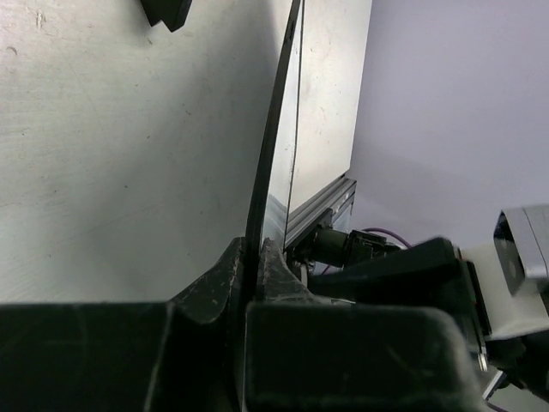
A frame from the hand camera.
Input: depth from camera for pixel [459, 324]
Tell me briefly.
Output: The depth is 8.1 inches.
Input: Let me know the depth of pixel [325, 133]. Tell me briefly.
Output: Close to 21.9 inches.
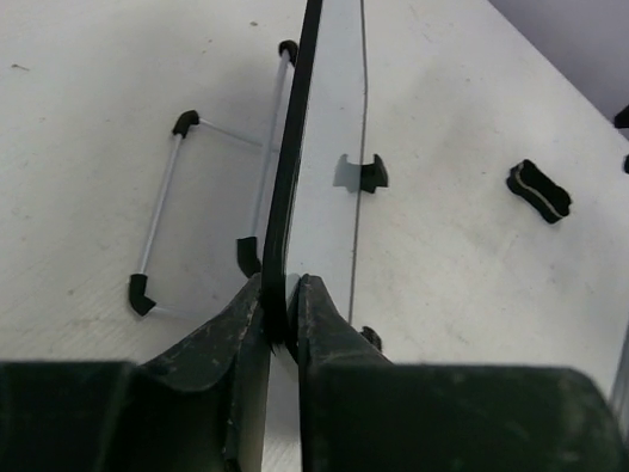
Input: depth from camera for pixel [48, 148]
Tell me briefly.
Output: The depth is 11.8 inches.
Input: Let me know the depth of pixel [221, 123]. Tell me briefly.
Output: Close to 14.5 inches.
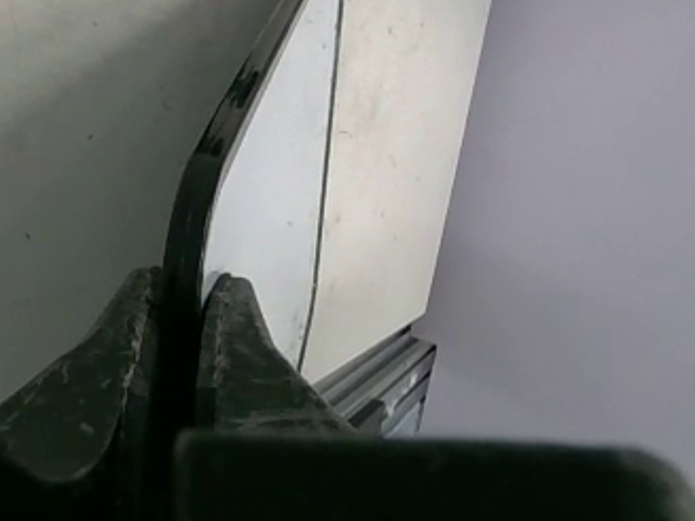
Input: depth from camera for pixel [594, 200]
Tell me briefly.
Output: The depth is 32.2 inches.
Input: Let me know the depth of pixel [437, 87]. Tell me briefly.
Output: Close to 25.4 inches.
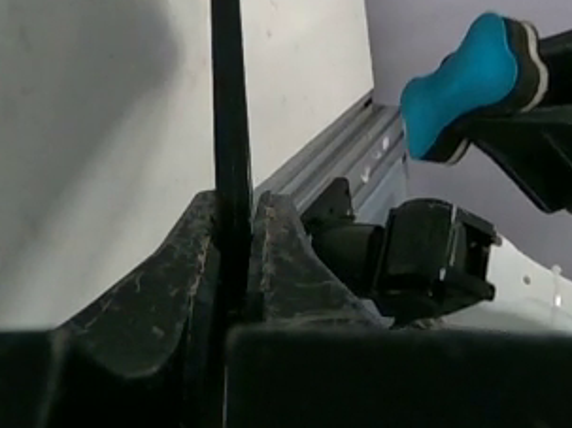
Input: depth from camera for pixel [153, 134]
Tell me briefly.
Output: The depth is 17.2 inches.
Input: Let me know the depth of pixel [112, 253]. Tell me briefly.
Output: Close to 16.1 inches.
